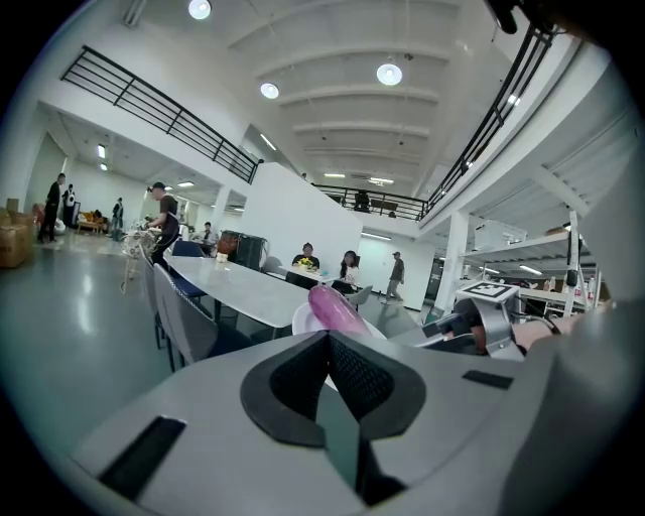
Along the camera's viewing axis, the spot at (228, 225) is 6.78 m out.
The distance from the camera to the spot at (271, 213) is 4.17 m.
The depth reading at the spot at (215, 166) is 3.29 m.
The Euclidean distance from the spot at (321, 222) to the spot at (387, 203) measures 2.72 m.
